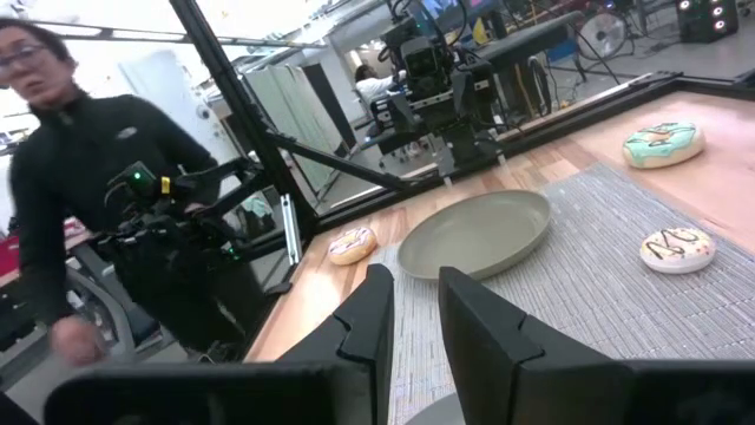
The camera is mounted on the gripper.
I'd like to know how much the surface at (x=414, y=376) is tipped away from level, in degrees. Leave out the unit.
2
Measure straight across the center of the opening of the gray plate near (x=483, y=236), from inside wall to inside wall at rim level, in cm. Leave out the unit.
18.6
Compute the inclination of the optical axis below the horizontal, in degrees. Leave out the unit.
20
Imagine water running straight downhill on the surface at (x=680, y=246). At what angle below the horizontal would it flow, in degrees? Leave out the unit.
3
